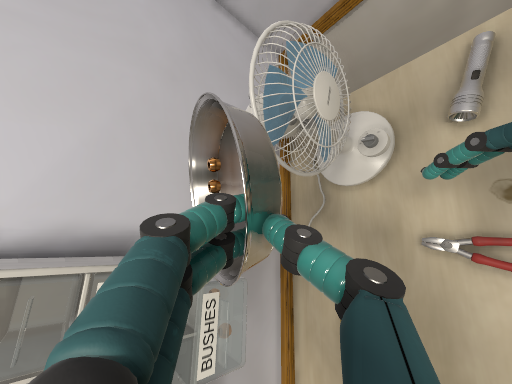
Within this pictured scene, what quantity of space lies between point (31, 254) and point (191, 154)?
323 millimetres

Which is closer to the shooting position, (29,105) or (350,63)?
(29,105)

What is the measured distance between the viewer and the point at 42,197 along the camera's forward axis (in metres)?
0.34

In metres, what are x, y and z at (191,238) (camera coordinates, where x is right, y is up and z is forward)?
(-0.025, -0.018, 0.080)

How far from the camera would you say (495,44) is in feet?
1.29

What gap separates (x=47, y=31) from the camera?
37.5 cm

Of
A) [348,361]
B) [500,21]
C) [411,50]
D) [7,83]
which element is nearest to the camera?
[348,361]

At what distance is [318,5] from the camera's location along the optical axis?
681 millimetres

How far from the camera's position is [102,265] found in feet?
0.81

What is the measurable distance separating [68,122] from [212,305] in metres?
0.42

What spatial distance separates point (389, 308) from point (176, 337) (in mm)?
67

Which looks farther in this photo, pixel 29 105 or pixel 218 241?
pixel 29 105

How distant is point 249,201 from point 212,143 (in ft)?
0.42

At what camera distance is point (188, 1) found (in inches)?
23.64

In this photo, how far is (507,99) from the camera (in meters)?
0.37

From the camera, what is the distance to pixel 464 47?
0.43m

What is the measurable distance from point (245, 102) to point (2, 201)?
1.967 feet

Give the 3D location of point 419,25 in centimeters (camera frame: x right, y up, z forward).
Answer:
(58.3, 59.4, 73.1)

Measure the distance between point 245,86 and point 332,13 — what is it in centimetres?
38.0

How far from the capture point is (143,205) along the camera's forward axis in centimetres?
43.0

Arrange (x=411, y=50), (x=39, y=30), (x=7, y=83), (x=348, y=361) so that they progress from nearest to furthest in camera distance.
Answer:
1. (x=348, y=361)
2. (x=7, y=83)
3. (x=39, y=30)
4. (x=411, y=50)

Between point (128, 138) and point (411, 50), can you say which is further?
point (411, 50)

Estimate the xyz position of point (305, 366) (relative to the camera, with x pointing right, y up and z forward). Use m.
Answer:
(0.138, -0.486, 0.571)
